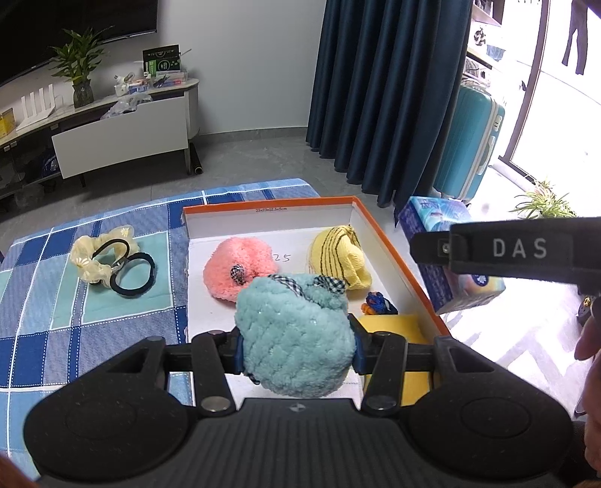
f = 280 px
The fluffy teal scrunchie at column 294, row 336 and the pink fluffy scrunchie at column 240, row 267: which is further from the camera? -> The pink fluffy scrunchie.
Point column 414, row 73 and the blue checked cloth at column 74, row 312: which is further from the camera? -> Point column 414, row 73.
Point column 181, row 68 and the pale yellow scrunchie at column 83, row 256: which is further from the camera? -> Point column 181, row 68.
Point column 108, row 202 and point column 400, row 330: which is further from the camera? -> Point column 108, row 202.
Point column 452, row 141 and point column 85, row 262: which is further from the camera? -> Point column 452, row 141.
